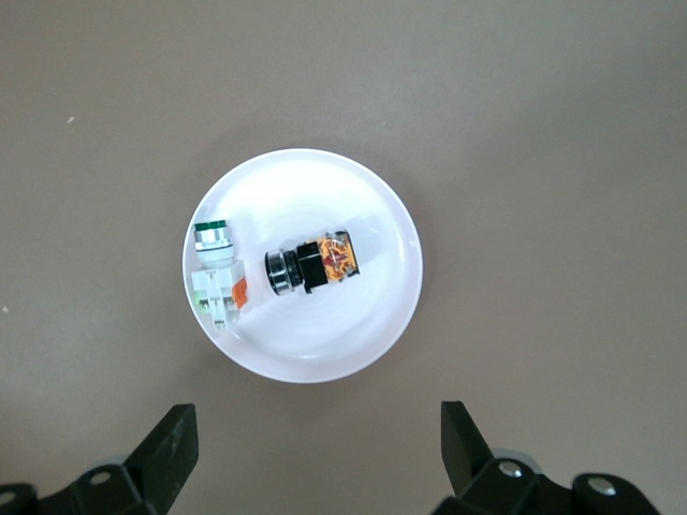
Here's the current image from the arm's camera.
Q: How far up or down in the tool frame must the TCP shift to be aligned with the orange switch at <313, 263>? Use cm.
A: up: 4.0
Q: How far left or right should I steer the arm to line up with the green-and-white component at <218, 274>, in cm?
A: left: 8.1
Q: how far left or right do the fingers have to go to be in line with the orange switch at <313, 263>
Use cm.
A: left: 1.1
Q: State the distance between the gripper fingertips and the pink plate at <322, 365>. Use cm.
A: 18.6
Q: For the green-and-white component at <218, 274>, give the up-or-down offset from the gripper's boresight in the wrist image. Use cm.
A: up: 3.2
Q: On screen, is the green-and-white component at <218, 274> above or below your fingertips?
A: above
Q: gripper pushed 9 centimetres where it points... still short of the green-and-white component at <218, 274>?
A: yes
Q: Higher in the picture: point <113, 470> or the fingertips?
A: the fingertips
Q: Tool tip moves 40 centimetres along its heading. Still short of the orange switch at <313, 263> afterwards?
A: no
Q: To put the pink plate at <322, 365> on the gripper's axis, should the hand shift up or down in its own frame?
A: down
